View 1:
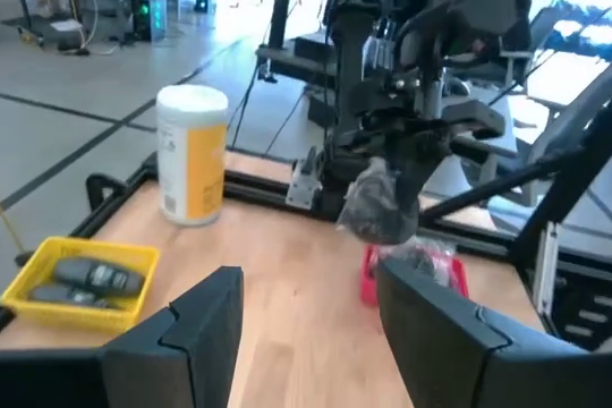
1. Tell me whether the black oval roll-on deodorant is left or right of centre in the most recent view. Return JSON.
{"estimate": "left"}
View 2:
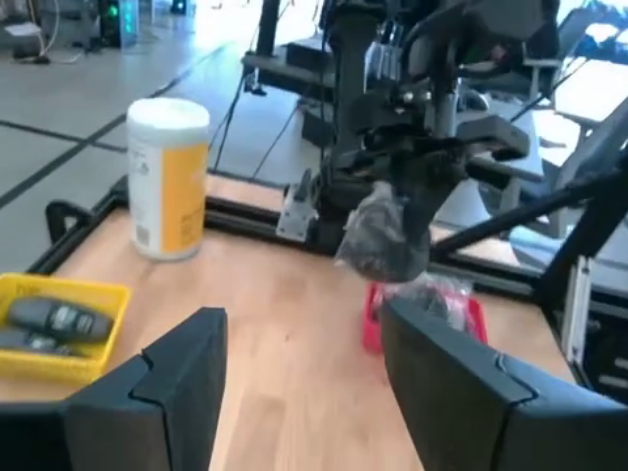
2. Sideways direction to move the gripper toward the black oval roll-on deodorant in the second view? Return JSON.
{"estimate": "left"}
